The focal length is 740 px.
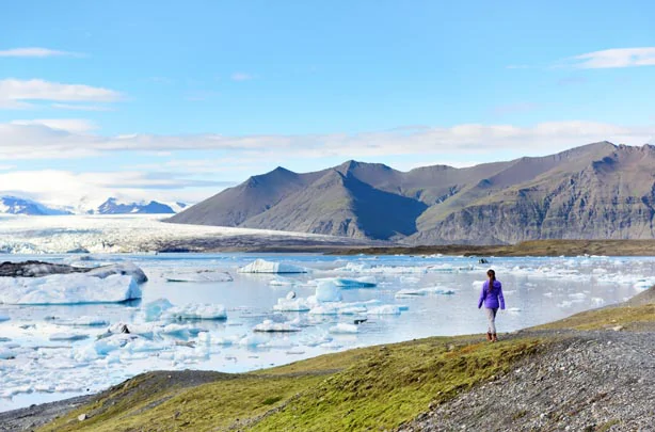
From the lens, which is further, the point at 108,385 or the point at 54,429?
the point at 108,385

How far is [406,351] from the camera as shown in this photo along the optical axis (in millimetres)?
15820

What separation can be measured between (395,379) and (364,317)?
2955cm

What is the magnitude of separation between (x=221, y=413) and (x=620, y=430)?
986 centimetres

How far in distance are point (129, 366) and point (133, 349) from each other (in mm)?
3323

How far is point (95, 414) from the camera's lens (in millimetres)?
19953

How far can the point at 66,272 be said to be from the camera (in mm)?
77875

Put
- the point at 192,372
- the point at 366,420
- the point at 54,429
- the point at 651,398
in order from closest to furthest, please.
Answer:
the point at 651,398 → the point at 366,420 → the point at 54,429 → the point at 192,372

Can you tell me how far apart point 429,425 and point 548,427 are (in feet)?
6.26

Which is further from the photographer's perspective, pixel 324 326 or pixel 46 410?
pixel 324 326

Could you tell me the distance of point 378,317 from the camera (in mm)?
42688

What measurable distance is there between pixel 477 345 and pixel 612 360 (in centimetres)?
318

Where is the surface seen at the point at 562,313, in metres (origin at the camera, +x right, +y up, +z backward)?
(13.80, -5.69, -43.25)

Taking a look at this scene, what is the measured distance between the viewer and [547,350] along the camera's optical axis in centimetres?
1259

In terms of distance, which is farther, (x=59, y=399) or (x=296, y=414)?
(x=59, y=399)

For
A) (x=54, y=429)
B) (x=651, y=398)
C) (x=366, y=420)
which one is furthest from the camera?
(x=54, y=429)

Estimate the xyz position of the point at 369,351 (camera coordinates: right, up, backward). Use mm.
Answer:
(1435, -4614, -25109)

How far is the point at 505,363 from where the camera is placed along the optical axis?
12.5 metres

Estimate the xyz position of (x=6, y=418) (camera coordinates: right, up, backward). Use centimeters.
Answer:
(-891, -564, -2050)

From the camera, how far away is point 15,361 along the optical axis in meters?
29.8

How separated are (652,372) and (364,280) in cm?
5840

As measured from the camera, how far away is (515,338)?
15.9 metres

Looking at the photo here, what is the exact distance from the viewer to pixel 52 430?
736 inches
